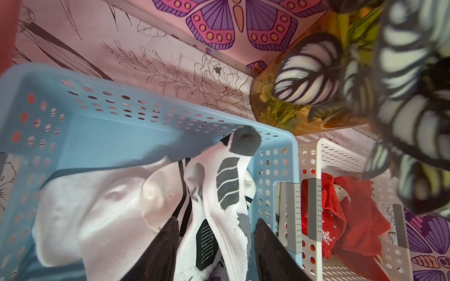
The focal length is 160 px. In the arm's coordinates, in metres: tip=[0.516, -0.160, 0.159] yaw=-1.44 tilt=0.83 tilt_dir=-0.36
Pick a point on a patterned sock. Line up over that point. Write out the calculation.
Patterned sock: at (226, 194)
Going straight down, the gripper lands at: (181, 206)
Offset right in the image: about 0.046 m
Offset up in the image: about 0.010 m
Image right, in the arm's axes = (cos(yaw), sin(yaw)) = (cos(-1.44), sin(-1.44)) = (0.130, -0.991)
Image up, in the arm's axes = (-sin(yaw), cos(yaw)) = (0.991, 0.130)
Move = offset right * image right + offset up * image up = 0.046 * (0.130, -0.991) + 0.010 * (0.991, 0.130) = (0.016, -0.044) m
New position = tip + move = (0.516, -0.160) + (0.016, -0.044) = (0.532, -0.204) m
Distance to move = sqrt(0.016^2 + (-0.044)^2) = 0.047 m
Lined up to begin with (within 0.02 m)? 0.047 >= 0.02, so no
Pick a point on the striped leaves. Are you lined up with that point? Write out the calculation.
Striped leaves: at (401, 97)
Going straight down, the gripper lands at: (181, 206)
Offset right in the image: about 0.075 m
Offset up in the image: about 0.065 m
Image right, in the arm's axes = (cos(yaw), sin(yaw)) = (cos(-1.44), sin(-1.44)) = (0.130, -0.991)
Image up, in the arm's axes = (-sin(yaw), cos(yaw)) = (0.991, 0.130)
Move = offset right * image right + offset up * image up = 0.075 * (0.130, -0.991) + 0.065 * (0.991, 0.130) = (0.074, -0.066) m
New position = tip + move = (0.516, -0.160) + (0.074, -0.066) = (0.590, -0.226) m
Distance to move = sqrt(0.074^2 + (-0.066)^2) = 0.099 m
Lined up (within 0.02 m)? 0.099 >= 0.02, so no
